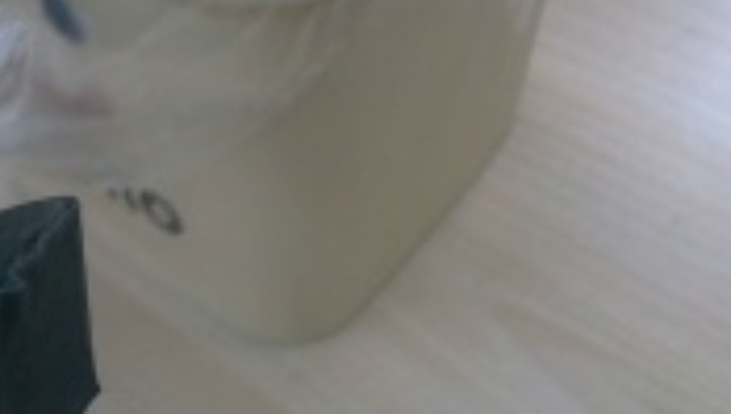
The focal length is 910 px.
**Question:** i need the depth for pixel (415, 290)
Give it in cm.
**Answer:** 27.9 centimeters.

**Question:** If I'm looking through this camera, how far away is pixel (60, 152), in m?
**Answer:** Its depth is about 0.203 meters.

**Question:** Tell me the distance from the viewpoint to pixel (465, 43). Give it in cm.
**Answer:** About 22.9 centimeters from the camera.

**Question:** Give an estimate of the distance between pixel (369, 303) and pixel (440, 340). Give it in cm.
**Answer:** Looks like 2.4 centimeters.

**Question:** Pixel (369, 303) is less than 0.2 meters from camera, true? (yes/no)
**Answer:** No

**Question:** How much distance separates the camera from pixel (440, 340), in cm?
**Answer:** It's about 26.8 centimeters away.

